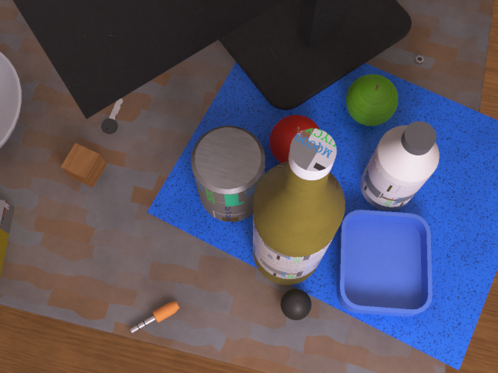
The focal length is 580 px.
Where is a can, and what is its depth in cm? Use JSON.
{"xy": [228, 172], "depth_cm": 57.5}
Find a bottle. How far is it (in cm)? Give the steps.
Position in the image: (400, 165)
Opposite edges: (377, 145), (423, 184)
Apparent size = √((423 - 377)² + (184 - 145)²) = 60 px
True size ≈ 6.0 cm
Depth = focal length × true size / apparent size = 580 × 6.0 / 60 = 58.0 cm
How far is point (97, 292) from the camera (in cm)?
64.7
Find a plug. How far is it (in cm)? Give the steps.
Position in the image: (157, 315)
Opposite edges: (130, 331), (177, 304)
Apparent size = √((177 - 130)² + (331 - 304)²) = 54 px
True size ≈ 5.7 cm
Depth = focal length × true size / apparent size = 580 × 5.7 / 54 = 61.2 cm
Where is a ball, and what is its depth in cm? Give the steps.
Position in the image: (296, 304)
Opposite edges: (295, 289), (295, 319)
Apparent size = 319 - 289 = 30 px
True size ≈ 3.1 cm
Depth = focal length × true size / apparent size = 580 × 3.1 / 30 = 59.9 cm
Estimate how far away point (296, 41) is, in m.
0.738
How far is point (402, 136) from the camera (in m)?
0.557
